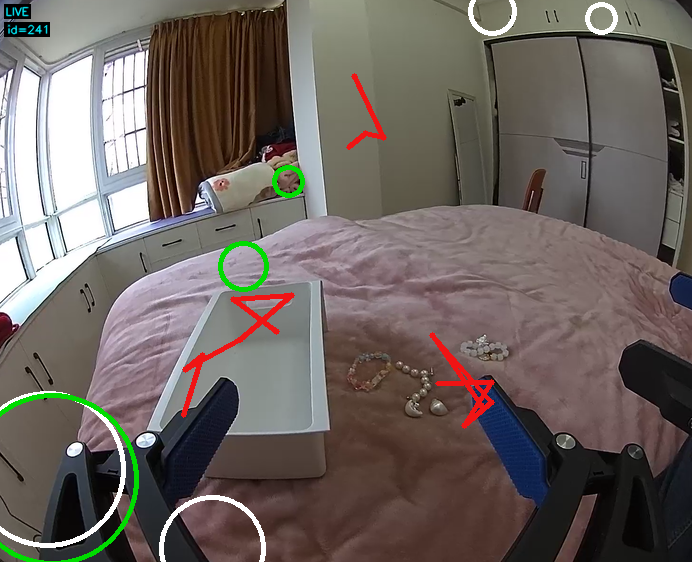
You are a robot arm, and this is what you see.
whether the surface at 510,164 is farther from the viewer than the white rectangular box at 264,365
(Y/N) Y.
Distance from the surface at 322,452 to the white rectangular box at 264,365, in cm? About 22.3cm apart.
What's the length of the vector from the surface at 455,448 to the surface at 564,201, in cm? Roughly 244.1cm in a straight line.
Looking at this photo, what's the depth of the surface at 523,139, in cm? Looks like 198.7cm.
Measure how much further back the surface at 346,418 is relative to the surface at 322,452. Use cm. Estimated 8.8cm.
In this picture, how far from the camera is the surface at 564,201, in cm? The camera is 184.2cm from the surface at 564,201.
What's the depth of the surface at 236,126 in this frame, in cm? Estimated at 189.4cm.
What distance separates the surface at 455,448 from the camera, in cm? 27.6cm.
